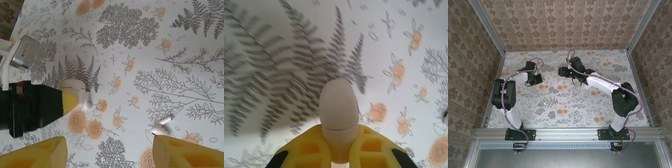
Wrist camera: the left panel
The axial distance from the jaws to the earbuds near (x=161, y=123) is 11.4 cm.
To be in line with the earbuds near (x=161, y=123), the fingertips should slide 6.8 cm to the right.
